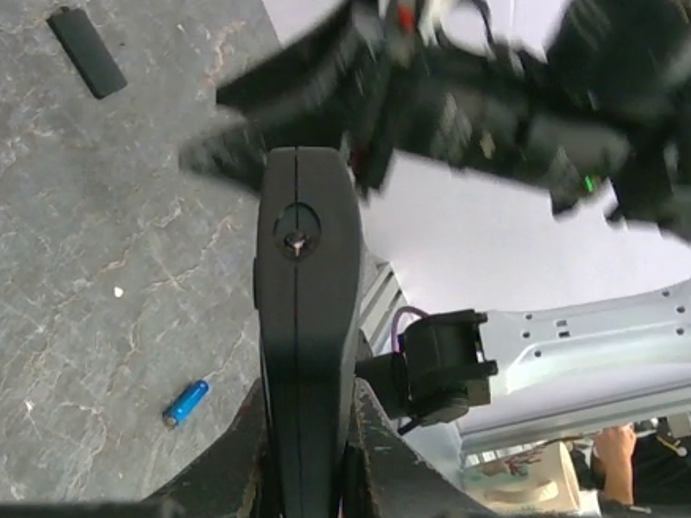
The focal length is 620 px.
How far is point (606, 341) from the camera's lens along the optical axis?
0.50 m

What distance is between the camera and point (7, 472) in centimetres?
26.8

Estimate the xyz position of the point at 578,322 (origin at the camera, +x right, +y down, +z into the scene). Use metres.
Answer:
(0.192, 0.053, 0.513)

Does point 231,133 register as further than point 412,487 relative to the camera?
Yes

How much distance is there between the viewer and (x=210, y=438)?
1.326ft

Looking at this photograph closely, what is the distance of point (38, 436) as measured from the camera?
0.29 m

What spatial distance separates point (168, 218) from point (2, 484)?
22.5 centimetres

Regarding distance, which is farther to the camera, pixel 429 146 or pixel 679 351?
pixel 679 351

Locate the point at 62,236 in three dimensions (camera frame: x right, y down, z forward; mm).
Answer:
(-162, -13, 348)

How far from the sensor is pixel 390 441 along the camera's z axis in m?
0.10

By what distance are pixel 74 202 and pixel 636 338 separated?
42.6 cm

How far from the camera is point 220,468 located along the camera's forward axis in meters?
0.09

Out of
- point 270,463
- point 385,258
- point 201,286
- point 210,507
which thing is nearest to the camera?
point 210,507

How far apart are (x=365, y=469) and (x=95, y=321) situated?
29.8cm

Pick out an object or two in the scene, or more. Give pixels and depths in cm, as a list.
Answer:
- remote [306, 322]: 7.7 cm

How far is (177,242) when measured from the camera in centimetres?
44.6

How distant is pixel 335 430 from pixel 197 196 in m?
0.42

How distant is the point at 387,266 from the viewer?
86.9cm
